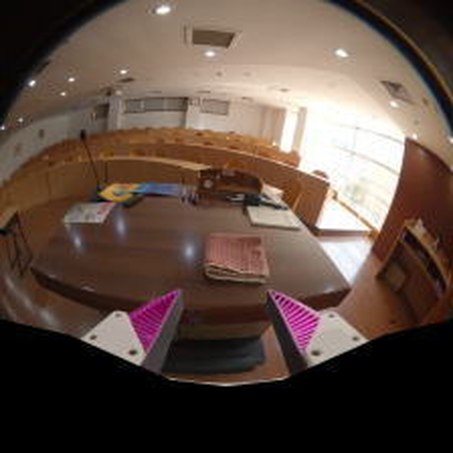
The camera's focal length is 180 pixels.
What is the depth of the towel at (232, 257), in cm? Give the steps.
True span ~ 19.3 cm
Endpoints: (204, 255), (265, 260)
Span in pixels = sqrt((265 - 204)**2 + (260 - 255)**2) = 61 px
Depth = focal length * true span / span in pixels = 180 * 19.3 / 61 = 57.0 cm
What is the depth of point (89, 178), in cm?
247.7
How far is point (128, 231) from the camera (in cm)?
61.5
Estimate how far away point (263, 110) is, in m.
6.365
